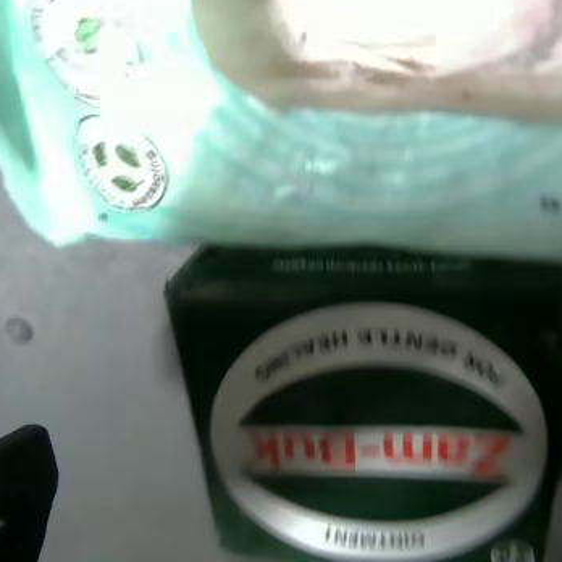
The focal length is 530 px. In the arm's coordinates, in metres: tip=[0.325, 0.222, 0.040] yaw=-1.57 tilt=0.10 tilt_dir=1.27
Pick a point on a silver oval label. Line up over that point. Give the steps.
Silver oval label: pixel (380, 409)
Going straight down, the gripper lands at: (306, 457)
Gap right in the picture ≈ 0.012 m
Gap up in the picture ≈ 0.015 m
Picture right, in the arm's axes = (cos(yaw), sin(yaw)) = (cos(-1.57), sin(-1.57)) = (0.001, -1.000)
Picture up, in the arm's axes = (-sin(yaw), cos(yaw)) = (1.000, 0.001)
Move = gap right × picture right + gap up × picture up = 0.012 × (0.001, -1.000) + 0.015 × (1.000, 0.001) = (0.015, -0.012) m
New position = tip + move = (0.325, 0.222) + (0.015, -0.012) = (0.340, 0.210) m
Distance to move = √(0.015² + (-0.012)²) = 0.019 m
Lined up to begin with (within 0.02 m)? 0.019 < 0.02, so yes
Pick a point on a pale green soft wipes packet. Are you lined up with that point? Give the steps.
Pale green soft wipes packet: pixel (356, 126)
Going straight down, the gripper lands at: (306, 457)
Gap right in the picture ≈ 0.006 m
Gap up in the picture ≈ 0.060 m
Picture right, in the arm's axes = (cos(yaw), sin(yaw)) = (cos(-1.57), sin(-1.57)) = (0.001, -1.000)
Picture up, in the arm's axes = (-sin(yaw), cos(yaw)) = (1.000, 0.001)
Move = gap right × picture right + gap up × picture up = 0.006 × (0.001, -1.000) + 0.060 × (1.000, 0.001) = (0.060, -0.006) m
New position = tip + move = (0.325, 0.222) + (0.060, -0.006) = (0.385, 0.216) m
Distance to move = √(0.060² + (-0.006)²) = 0.060 m
Lined up (within 0.02 m)? 0.060 ≥ 0.02, so no
